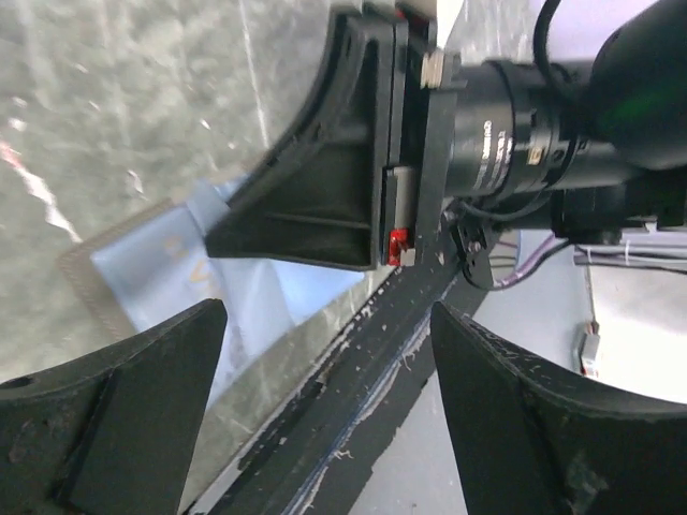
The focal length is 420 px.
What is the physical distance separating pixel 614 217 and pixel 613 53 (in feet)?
0.853

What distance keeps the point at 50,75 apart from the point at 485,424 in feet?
0.668

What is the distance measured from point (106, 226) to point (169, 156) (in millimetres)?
46

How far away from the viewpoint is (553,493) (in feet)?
0.232

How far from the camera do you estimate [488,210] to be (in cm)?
44.2

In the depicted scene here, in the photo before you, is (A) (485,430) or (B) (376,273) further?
(B) (376,273)

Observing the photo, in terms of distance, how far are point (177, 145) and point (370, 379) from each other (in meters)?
0.219

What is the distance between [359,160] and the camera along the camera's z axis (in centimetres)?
17.1

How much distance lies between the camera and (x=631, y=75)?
131 millimetres

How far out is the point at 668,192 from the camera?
192mm

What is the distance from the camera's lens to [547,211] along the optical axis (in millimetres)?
413

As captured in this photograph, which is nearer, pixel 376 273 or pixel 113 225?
pixel 113 225

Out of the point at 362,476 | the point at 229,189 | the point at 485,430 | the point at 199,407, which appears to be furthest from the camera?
the point at 362,476

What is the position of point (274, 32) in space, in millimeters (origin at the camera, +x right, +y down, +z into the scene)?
(-41, -135, 248)

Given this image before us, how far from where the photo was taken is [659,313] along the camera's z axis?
2.954ft

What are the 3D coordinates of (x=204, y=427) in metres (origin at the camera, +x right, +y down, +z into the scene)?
(-0.075, 0.091, 0.227)

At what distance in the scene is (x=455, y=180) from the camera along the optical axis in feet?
0.561

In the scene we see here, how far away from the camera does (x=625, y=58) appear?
0.133 meters

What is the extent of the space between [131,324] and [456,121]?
0.549 ft

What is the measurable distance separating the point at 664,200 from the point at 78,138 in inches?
10.41

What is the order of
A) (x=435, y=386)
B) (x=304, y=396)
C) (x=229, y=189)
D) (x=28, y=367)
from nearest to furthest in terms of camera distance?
1. (x=28, y=367)
2. (x=229, y=189)
3. (x=304, y=396)
4. (x=435, y=386)

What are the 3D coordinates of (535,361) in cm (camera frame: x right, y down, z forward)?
(4.5, 2.3, 9.7)
